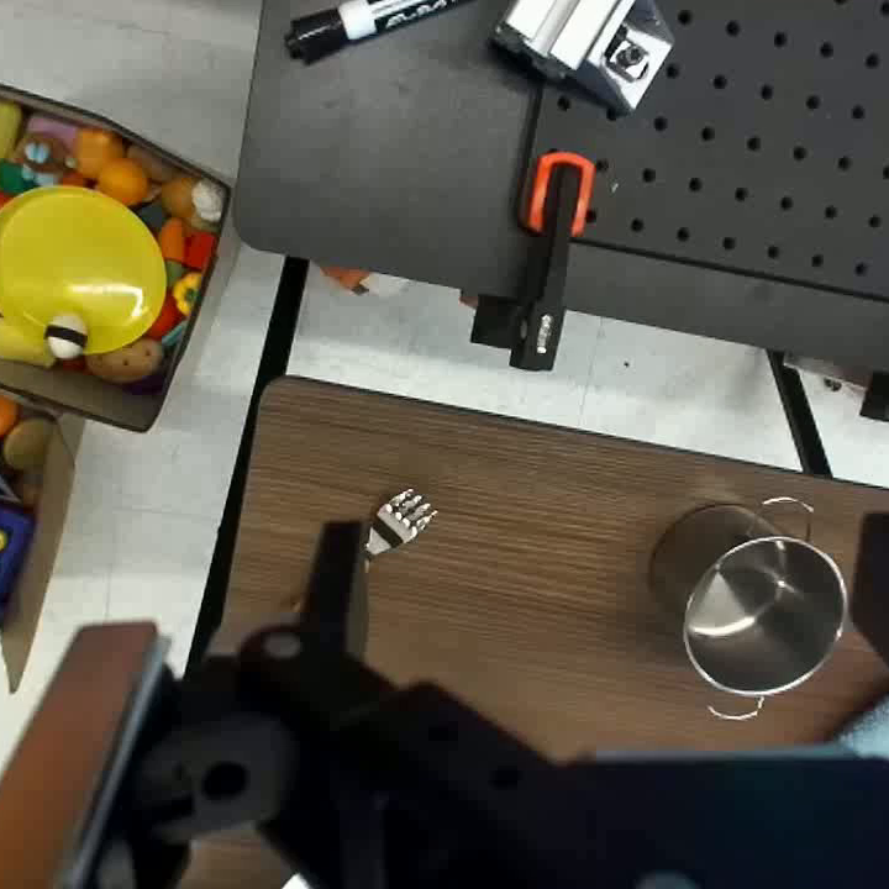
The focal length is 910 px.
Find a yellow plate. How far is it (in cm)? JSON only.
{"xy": [70, 254], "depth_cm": 104.4}
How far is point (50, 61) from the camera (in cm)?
116.4
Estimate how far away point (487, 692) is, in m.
0.587
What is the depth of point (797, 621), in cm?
56.0
